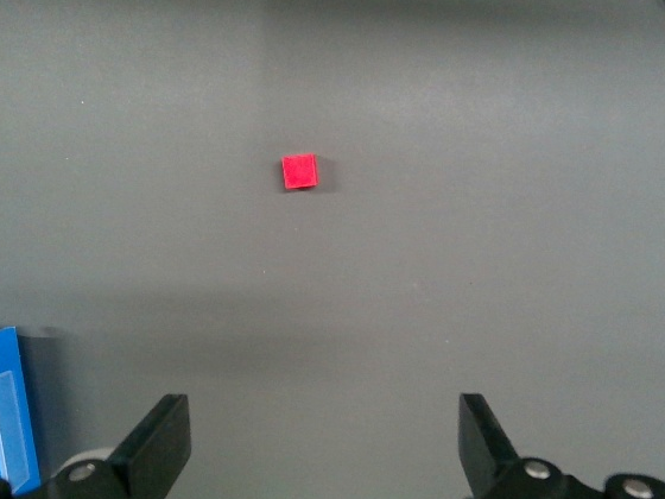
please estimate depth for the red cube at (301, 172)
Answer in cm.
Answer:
54.6 cm
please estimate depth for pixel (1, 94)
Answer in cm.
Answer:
55.6 cm
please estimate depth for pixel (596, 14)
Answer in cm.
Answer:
51.8 cm
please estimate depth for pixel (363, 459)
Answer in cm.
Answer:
62.1 cm
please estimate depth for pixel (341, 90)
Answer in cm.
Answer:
54.1 cm
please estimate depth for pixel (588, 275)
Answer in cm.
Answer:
56.9 cm
